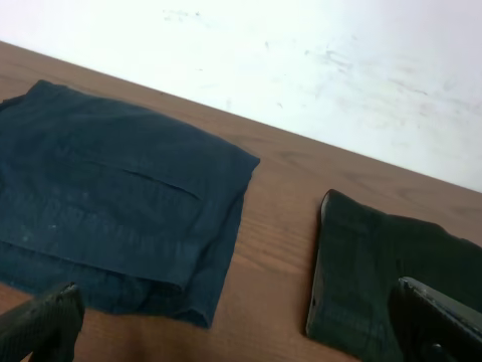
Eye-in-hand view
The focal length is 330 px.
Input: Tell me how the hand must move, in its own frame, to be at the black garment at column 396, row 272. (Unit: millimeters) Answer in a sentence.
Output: It's 167 millimeters right, 162 millimeters down and 194 millimeters forward.
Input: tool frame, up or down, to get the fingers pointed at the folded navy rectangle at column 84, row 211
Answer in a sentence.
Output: It's down in the gripper's frame.
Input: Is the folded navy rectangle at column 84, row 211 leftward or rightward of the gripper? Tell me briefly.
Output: Left for the folded navy rectangle at column 84, row 211.
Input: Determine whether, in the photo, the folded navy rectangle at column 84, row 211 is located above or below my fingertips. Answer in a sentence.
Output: The folded navy rectangle at column 84, row 211 appears above the fingertips in the photo.
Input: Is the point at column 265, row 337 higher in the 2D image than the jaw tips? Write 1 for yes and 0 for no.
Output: 0.
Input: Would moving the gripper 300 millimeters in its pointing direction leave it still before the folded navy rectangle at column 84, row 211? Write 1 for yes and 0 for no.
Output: 0
